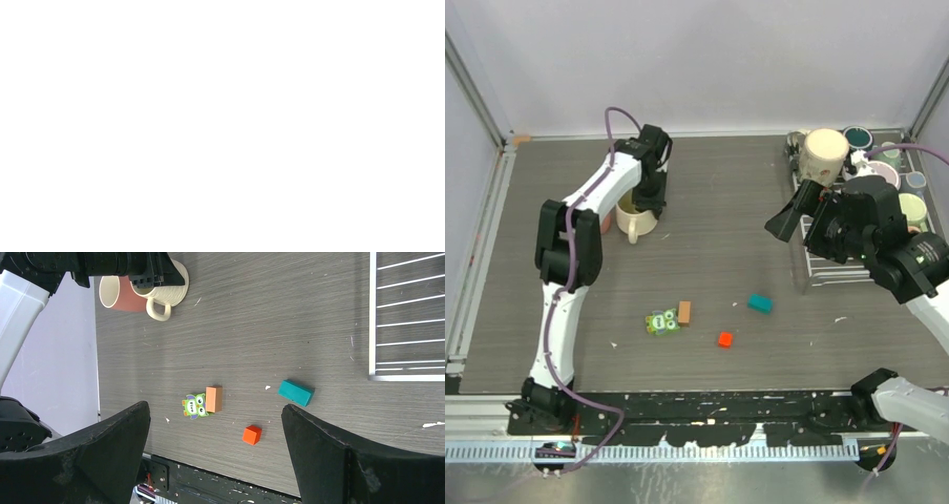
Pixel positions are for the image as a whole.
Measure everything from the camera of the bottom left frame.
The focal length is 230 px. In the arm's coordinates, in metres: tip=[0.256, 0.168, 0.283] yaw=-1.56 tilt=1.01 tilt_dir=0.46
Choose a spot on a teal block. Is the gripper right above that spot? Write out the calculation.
Teal block: pixel (295, 393)
Where the gripper would land: (307, 390)
Error right in the picture ≈ -0.018 m
Error up in the picture ≈ -0.004 m
Picture right, in the arm's axes = (cos(yaw), sin(yaw)) = (cos(-1.56), sin(-1.56)) = (0.011, -1.000)
Picture up, in the arm's axes = (-sin(yaw), cos(yaw)) = (1.000, 0.011)
Move = error right × picture right + error up × picture up = -0.018 × (0.011, -1.000) + (-0.004) × (1.000, 0.011) = (-0.004, 0.018) m
Target = tip + move = (0.256, 0.168) + (-0.004, 0.018) = (0.252, 0.186) m
Length of the move = √((-0.004)² + 0.018²) = 0.018 m
Lined up (within 0.02 m)? 0.018 < 0.02, so yes
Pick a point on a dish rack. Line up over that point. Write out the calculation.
Dish rack: pixel (404, 321)
Where the gripper would land: (307, 390)
Error right in the picture ≈ 0.121 m
Error up in the picture ≈ 0.096 m
Picture right, in the arm's axes = (cos(yaw), sin(yaw)) = (cos(-1.56), sin(-1.56)) = (0.011, -1.000)
Picture up, in the arm's axes = (-sin(yaw), cos(yaw)) = (1.000, 0.011)
Move = error right × picture right + error up × picture up = 0.121 × (0.011, -1.000) + 0.096 × (1.000, 0.011) = (0.097, -0.120) m
Target = tip + move = (0.256, 0.168) + (0.097, -0.120) = (0.353, 0.048) m
Length of the move = √(0.097² + (-0.120)²) = 0.154 m
Already lined up (within 0.02 m)? 0.154 ≥ 0.02, so no
